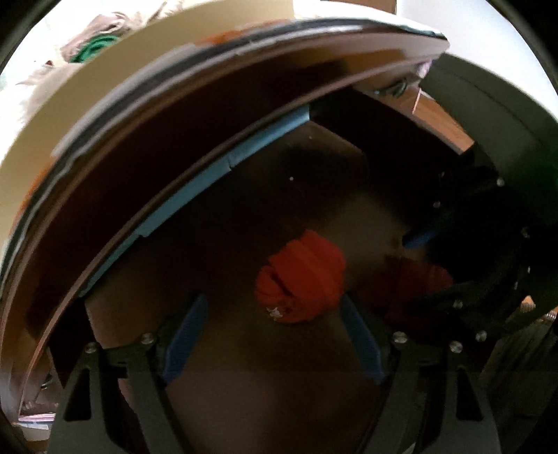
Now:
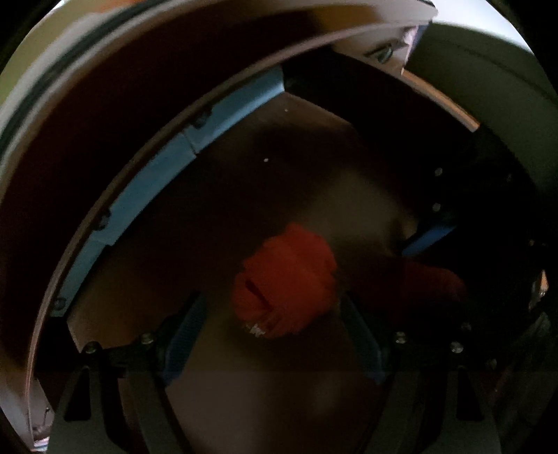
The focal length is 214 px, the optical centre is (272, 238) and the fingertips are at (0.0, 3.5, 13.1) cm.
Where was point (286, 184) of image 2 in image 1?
[307, 199]
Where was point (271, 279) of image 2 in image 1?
[294, 270]
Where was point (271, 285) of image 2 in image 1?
[293, 274]
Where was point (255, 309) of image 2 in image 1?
[277, 296]
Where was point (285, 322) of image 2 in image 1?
[301, 309]
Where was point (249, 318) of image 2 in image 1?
[271, 303]
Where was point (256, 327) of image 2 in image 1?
[276, 310]
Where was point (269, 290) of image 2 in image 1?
[291, 278]
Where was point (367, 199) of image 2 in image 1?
[374, 215]
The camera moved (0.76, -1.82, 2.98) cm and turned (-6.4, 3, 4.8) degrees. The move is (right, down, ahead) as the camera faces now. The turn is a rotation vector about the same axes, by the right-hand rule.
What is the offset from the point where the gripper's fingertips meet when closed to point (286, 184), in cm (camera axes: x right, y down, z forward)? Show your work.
Match in image 1: (307, 199)
Lens distortion: small
With the camera's turn undone = (307, 199) rotated by (6.4, -3, -4.8) degrees = (292, 172)
Disparity in y = 172 - 184 = -12 px
Pixels from centre = 172 - 238 = -66 px
Depth = (focal length × move down - pixels from centre × move ahead) / disparity = (214 × (-1.82) - (-66) × 2.98) / (-12) = (-389.48 - (-196.68)) / (-12) = -192.8 / (-12) = 16.1 cm
Right of the camera ≈ 1.1 cm
Down from the camera ≈ -4.2 cm
Offset = (right, down, depth) - fingertips = (1.1, -4.2, 16.1) - (0.0, 3.5, 13.1) = (1.1, -7.7, 3.0) cm
Between the fingers? no
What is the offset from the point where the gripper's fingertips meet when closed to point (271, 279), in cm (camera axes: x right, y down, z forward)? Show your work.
Match in image 1: (294, 270)
Lens distortion: small
With the camera's turn undone = (294, 270) rotated by (6.4, -3, -4.8) degrees = (284, 244)
Disparity in y = 244 - 279 = -35 px
Pixels from centre = 244 - 238 = 6 px
Depth = (focal length × move down - pixels from centre × move ahead) / disparity = (214 × (-1.82) - 6 × 2.98) / (-35) = (-389.48 - 17.88) / (-35) = -407.36 / (-35) = 11.6 cm
Right of the camera = (x - centre x) × depth / focal length = (271 - 272) × 11.6 / 214 = -0.1 cm
Down from the camera = (y - centre y) × depth / focal length = (279 - 238) × 11.6 / 214 = 2.2 cm
Offset = (right, down, depth) - fingertips = (-0.1, 2.2, 11.6) - (0.0, 3.5, 13.1) = (-0.1, -1.3, -1.5) cm
Between the fingers? maybe
